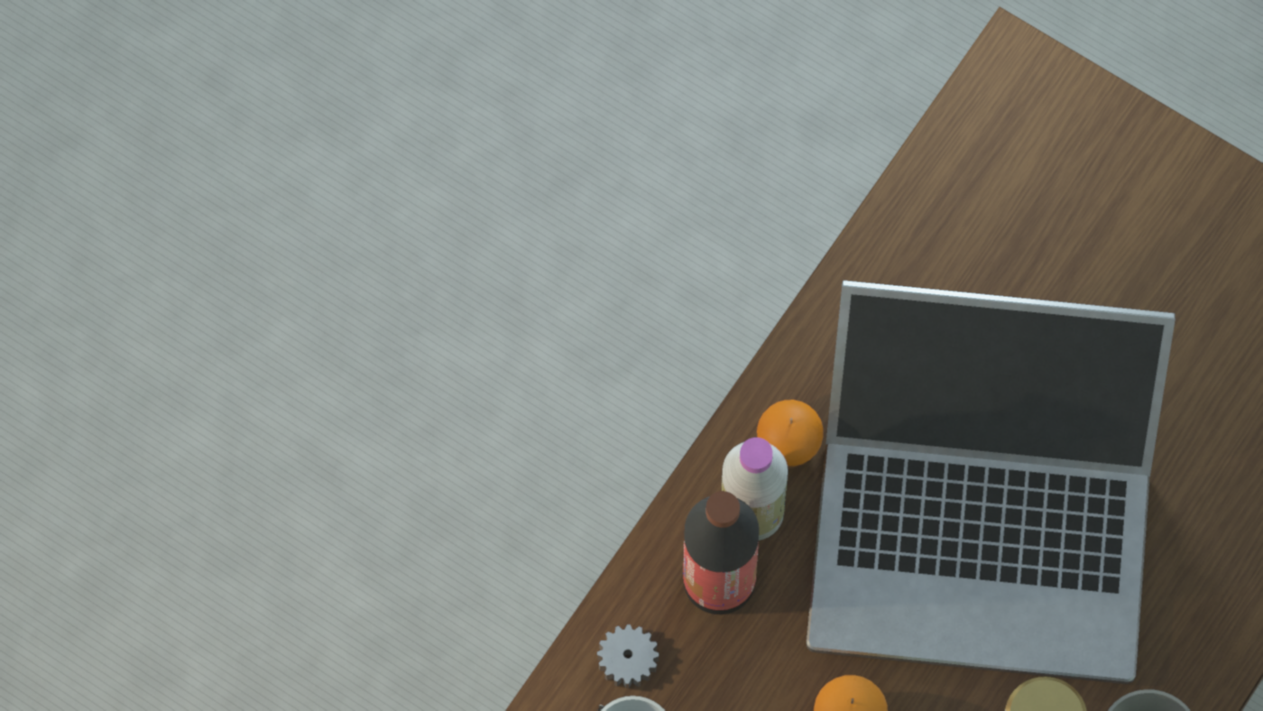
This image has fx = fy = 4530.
<question>Can you tell how far the laptop at 987,482 is from the camera in metres?</question>
<answer>It's about 4.24 m away.</answer>
<question>How far apart are the laptop at 987,482 and the gear at 631,665 in real space, point to point in metres?</question>
<answer>Somewhere around 0.38 m.</answer>
<question>Tell me the distance from the viewpoint to the surface at 975,593. Use metres.</question>
<answer>Its depth is about 4.21 m.</answer>
